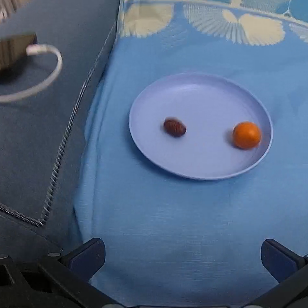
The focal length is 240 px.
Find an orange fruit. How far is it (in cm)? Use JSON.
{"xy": [246, 135], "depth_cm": 30.3}
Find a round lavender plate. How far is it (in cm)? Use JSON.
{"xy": [160, 148], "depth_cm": 31.2}
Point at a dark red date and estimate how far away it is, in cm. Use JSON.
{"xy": [174, 127], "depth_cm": 31.2}
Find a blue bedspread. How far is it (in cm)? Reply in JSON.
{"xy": [192, 212], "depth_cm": 27.7}
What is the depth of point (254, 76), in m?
0.415
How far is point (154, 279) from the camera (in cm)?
24.0
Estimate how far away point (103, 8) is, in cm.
36.6
